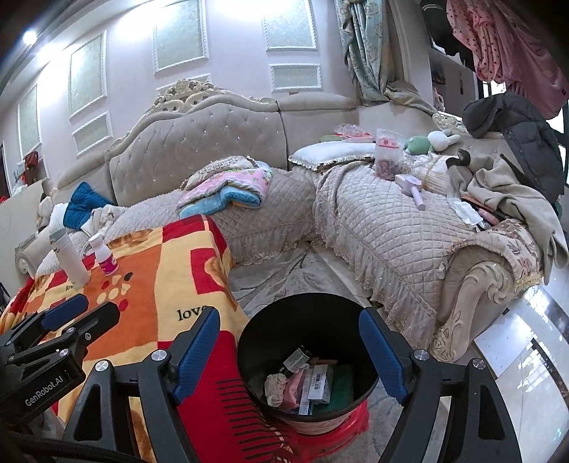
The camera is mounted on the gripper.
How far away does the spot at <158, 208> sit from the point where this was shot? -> around 112.4cm
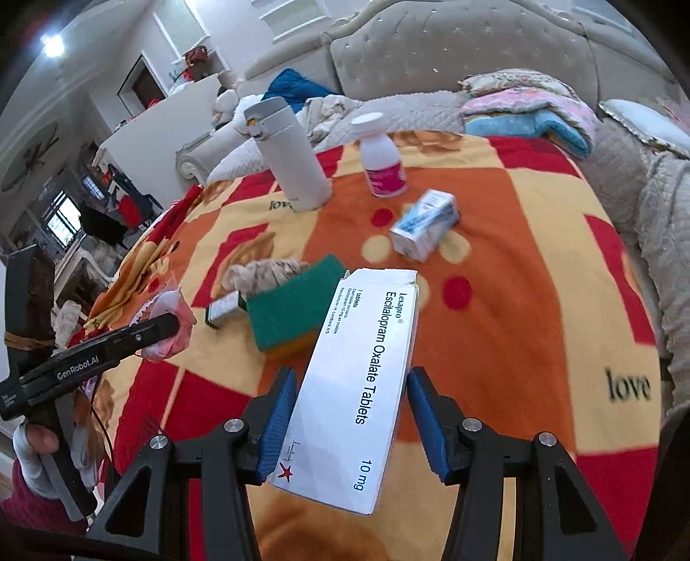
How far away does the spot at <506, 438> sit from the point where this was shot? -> around 6.7cm
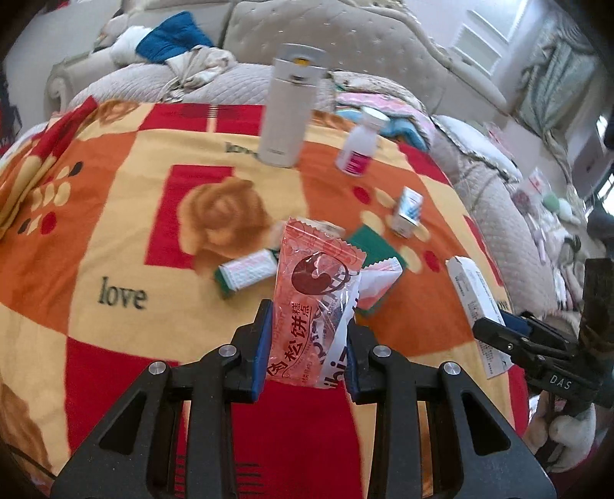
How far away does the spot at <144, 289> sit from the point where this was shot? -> around 17.8cm
